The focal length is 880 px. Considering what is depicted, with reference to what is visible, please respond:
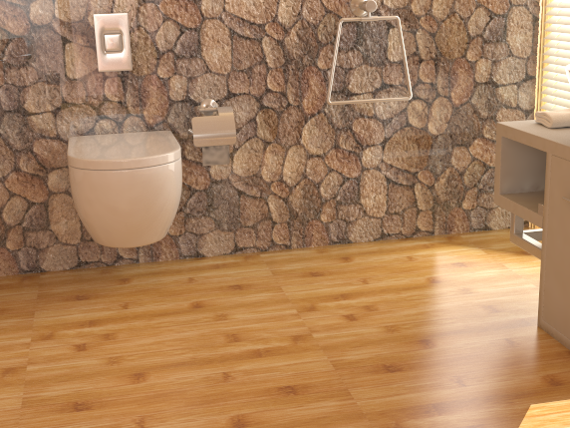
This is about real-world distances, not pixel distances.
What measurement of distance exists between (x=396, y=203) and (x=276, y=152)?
54 cm

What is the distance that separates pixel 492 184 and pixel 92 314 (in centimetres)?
170

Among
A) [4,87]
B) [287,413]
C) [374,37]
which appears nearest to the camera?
[287,413]

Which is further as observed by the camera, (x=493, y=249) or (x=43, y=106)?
(x=493, y=249)

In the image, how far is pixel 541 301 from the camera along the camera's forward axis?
8.63ft

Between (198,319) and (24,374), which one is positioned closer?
(24,374)

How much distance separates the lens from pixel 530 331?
8.63 feet

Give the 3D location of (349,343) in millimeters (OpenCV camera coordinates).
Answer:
(188, 380, 2582)

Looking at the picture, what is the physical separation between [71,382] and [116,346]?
0.25m

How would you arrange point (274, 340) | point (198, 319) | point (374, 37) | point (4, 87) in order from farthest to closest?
point (374, 37)
point (4, 87)
point (198, 319)
point (274, 340)

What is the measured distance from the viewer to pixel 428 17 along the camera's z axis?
336 cm

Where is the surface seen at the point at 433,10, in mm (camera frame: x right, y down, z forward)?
(562, -767, 3362)

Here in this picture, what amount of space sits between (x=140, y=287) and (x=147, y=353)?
1.93ft

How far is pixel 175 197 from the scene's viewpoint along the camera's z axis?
2916 millimetres

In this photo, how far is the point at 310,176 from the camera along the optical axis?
11.2 ft

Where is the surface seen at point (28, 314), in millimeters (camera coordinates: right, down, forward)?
(-843, 331, 2888)

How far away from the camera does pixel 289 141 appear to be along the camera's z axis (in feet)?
11.0

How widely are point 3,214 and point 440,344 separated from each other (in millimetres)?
1651

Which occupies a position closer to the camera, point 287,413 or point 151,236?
point 287,413

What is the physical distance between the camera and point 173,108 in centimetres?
324

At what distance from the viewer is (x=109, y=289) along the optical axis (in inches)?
122

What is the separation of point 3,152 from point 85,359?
3.24 feet

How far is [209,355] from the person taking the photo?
253 cm
